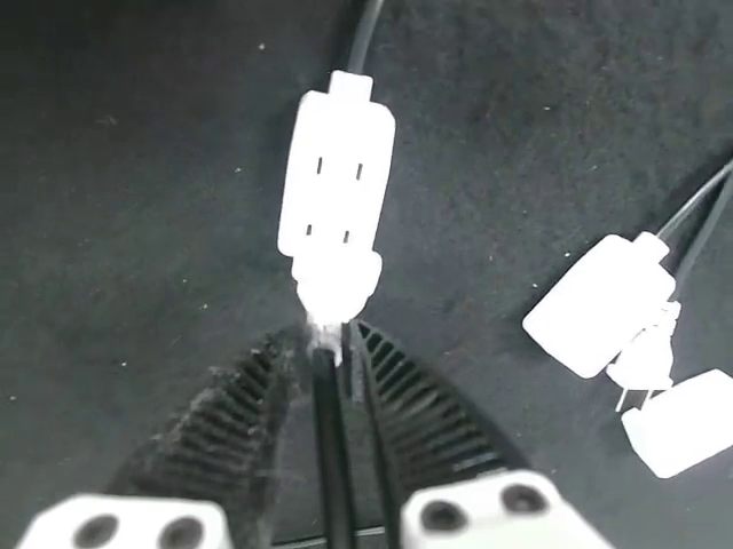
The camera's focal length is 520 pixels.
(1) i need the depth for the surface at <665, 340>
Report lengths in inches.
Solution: Approximately 8.4 in
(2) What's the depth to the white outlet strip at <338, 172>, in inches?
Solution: Approximately 5.9 in
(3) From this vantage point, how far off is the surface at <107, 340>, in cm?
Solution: Approximately 18.8 cm
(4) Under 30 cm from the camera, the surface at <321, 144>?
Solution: Yes
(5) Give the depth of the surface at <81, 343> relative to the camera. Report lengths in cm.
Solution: Approximately 18.7 cm
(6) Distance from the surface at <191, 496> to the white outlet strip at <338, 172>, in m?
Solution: Approximately 0.096 m
